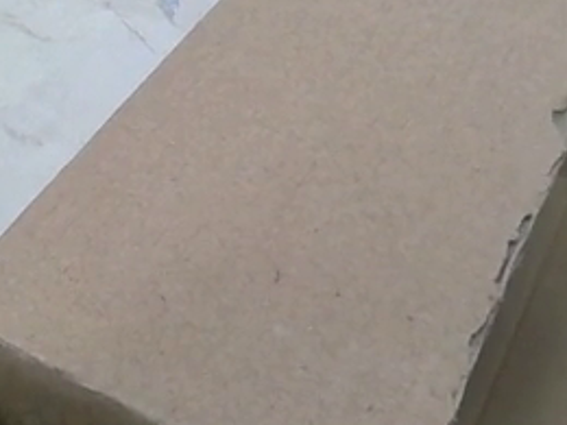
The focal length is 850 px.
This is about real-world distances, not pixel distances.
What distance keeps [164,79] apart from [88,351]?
4.7 centimetres

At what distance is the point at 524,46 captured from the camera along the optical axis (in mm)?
125

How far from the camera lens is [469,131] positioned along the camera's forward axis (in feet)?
0.376

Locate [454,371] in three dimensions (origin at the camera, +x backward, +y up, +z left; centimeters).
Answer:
(-9.1, -1.7, -1.8)

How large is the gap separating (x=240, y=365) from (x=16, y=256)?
31mm

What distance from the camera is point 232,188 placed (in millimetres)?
108

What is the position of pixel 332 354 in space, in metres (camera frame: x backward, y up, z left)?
(-0.093, -0.015, -0.005)

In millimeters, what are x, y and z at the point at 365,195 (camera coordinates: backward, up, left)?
(-108, 2, -10)

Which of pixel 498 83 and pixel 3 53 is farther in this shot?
pixel 3 53

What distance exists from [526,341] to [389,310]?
0.771 ft

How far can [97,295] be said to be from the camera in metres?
0.097

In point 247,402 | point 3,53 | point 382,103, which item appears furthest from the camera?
point 3,53

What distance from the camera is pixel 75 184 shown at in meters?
0.109

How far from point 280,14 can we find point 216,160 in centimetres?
3.3

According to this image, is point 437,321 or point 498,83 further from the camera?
point 498,83

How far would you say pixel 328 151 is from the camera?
0.113 metres

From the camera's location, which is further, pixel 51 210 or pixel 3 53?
pixel 3 53

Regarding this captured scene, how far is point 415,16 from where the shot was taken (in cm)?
13.1

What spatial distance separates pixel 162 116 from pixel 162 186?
0.54 inches

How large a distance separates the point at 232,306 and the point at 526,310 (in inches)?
9.77

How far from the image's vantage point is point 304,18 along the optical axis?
132mm

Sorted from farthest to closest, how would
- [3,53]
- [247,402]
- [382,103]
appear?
[3,53]
[382,103]
[247,402]

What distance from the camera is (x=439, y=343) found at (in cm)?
9.3
